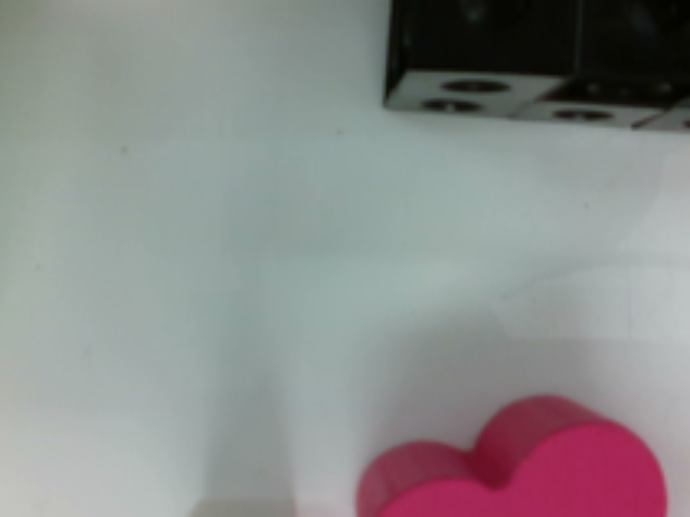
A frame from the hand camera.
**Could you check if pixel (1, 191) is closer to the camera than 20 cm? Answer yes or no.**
Yes

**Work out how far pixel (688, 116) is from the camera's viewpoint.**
Roughly 14.0 cm.

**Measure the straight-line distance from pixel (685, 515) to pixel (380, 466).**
The distance is about 4.9 cm.

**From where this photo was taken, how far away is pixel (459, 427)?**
About 15.5 cm.

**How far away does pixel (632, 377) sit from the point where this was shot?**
Approximately 15.5 cm.

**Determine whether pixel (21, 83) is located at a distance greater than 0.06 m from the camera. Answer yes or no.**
Yes

